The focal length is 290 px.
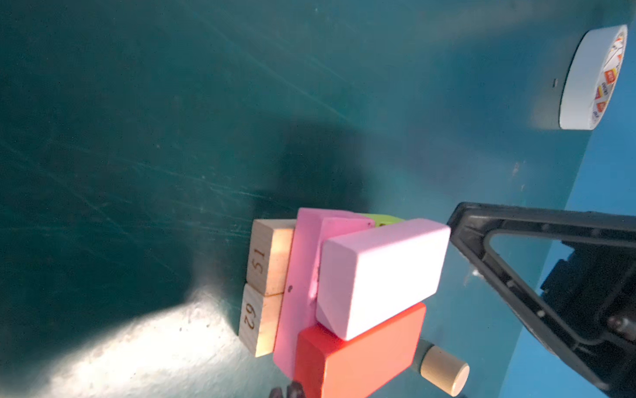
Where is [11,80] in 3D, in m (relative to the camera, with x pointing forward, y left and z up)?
(0.061, 0.069, 0.025)

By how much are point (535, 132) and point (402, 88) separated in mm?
231

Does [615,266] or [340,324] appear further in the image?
[615,266]

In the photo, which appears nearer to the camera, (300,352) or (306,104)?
(300,352)

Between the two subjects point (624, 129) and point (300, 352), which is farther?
point (624, 129)

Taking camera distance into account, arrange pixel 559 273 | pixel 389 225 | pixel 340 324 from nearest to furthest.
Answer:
1. pixel 340 324
2. pixel 389 225
3. pixel 559 273

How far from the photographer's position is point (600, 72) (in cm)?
32.5

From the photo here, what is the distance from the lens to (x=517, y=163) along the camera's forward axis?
0.308m

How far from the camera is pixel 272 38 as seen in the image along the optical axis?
104 millimetres

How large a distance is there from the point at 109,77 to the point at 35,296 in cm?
5.8

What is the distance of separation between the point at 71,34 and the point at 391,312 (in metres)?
0.122

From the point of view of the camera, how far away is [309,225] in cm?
10.2

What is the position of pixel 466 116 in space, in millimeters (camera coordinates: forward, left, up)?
(214, -98, 50)

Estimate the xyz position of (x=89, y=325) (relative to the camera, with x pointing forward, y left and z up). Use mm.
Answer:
(79, 69, -36)

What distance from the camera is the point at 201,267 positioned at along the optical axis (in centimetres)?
10.1

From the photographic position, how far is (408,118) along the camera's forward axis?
17.0 cm

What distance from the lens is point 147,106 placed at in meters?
0.081

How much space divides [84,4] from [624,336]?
0.664 feet

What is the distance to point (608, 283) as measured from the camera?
0.416 feet

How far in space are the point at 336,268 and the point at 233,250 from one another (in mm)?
41

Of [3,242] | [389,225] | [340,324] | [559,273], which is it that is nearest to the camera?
[3,242]

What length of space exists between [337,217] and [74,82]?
0.267 ft

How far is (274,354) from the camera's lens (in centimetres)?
11.2
